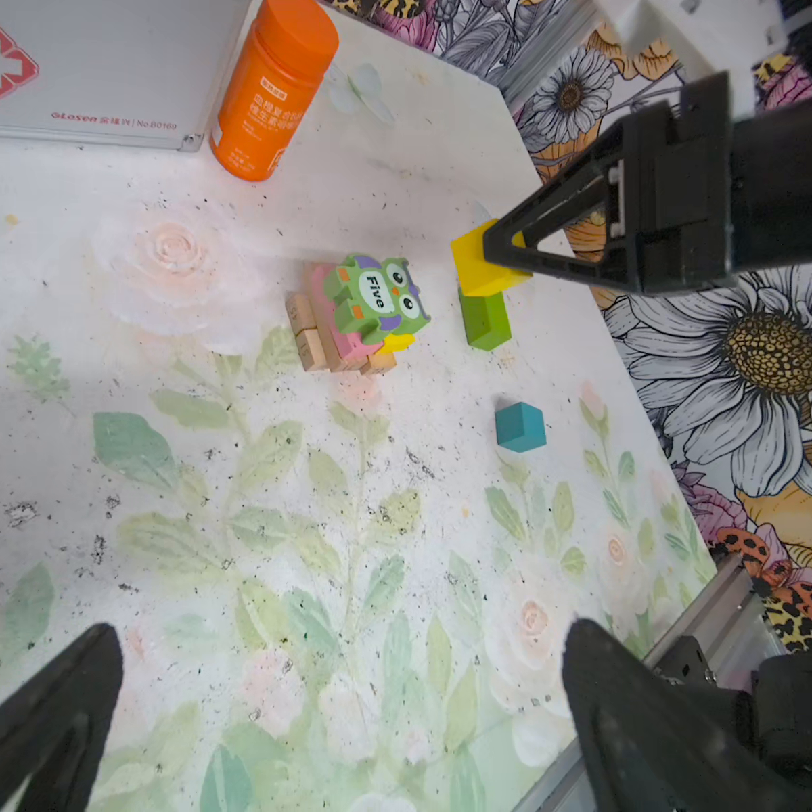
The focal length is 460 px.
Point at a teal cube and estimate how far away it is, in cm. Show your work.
Pixel: (520, 425)
Endpoints: (495, 428), (544, 422)
Size in pixels = sqrt((544 - 495)^2 + (428 - 422)^2) = 49 px
Actual size ≈ 4.1 cm
Distance from the camera = focal length * actual size / size in pixels = 460 * 4.1 / 49 = 38.5 cm
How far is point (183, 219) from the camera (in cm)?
31.3
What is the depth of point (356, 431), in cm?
33.0
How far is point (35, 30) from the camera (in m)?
0.223
